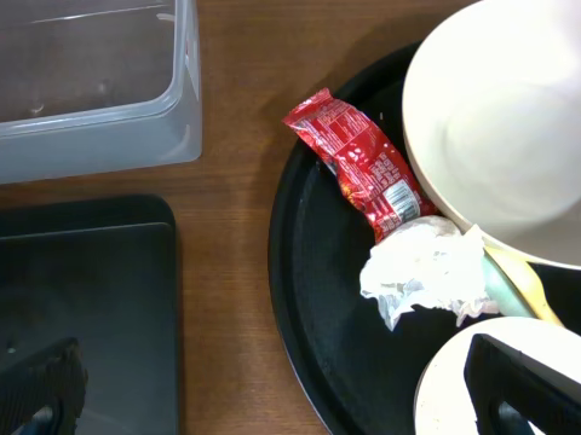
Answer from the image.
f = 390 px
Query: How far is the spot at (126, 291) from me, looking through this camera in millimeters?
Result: Approximately 281 mm.
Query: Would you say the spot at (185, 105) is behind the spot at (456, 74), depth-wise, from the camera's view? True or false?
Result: False.
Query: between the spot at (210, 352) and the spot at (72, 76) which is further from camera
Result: The spot at (72, 76).
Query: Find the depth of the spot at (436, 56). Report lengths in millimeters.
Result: Approximately 281 mm.
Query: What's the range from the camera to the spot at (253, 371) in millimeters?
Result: Approximately 265 mm.
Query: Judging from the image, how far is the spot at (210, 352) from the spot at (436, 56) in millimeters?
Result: Approximately 262 mm.
